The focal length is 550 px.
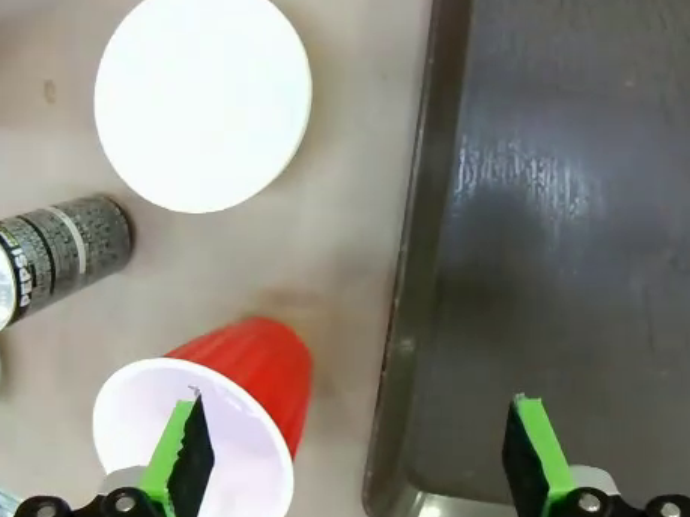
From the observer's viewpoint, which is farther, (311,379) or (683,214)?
(311,379)

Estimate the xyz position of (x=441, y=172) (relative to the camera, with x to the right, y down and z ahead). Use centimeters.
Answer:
(4.9, -4.4, 27.1)

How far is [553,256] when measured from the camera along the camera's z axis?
271 millimetres

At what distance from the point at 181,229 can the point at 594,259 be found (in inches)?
9.15

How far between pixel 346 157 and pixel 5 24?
10.26 inches

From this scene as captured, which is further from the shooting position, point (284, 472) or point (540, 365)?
point (540, 365)

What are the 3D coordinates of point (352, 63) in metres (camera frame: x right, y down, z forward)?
(0.004, -0.101, 0.271)

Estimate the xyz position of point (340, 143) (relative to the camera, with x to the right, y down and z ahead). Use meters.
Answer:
(-0.002, -0.060, 0.282)

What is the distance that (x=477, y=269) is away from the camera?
0.281m

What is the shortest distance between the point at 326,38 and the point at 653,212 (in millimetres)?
195

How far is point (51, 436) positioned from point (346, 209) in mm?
298

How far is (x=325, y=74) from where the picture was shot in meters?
0.275

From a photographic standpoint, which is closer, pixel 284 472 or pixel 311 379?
pixel 284 472

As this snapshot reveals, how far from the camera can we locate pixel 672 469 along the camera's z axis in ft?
0.935

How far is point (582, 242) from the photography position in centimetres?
26.7

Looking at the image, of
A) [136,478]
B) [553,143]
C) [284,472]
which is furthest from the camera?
[553,143]

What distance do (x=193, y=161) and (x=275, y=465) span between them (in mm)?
151

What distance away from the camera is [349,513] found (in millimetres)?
336

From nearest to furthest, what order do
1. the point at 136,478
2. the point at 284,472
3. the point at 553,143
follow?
1. the point at 136,478
2. the point at 284,472
3. the point at 553,143

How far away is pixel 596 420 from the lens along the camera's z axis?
28.8cm

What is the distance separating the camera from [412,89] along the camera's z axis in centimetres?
26.9

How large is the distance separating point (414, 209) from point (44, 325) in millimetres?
272

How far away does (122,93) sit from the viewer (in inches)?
9.97
